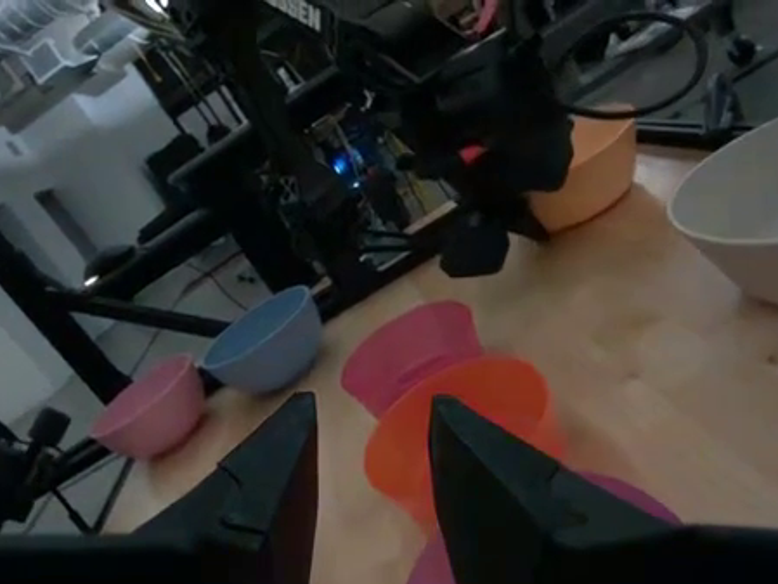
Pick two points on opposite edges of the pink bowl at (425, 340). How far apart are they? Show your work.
True size ≈ 11.8 cm
Edge pixels: (349, 391), (472, 316)
Size in the image = √((472 - 349)² + (391 - 316)²) = 144 px
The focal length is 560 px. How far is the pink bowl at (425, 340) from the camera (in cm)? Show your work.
Distance = focal length · true size / size in the image = 560 · 11.8 / 144 = 45.9 cm
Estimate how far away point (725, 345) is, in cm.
32.3
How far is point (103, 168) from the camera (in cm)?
483.5
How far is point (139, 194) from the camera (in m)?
4.966
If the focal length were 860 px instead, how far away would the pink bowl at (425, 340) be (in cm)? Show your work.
Distance = focal length · true size / size in the image = 860 · 11.8 / 144 = 70.5 cm
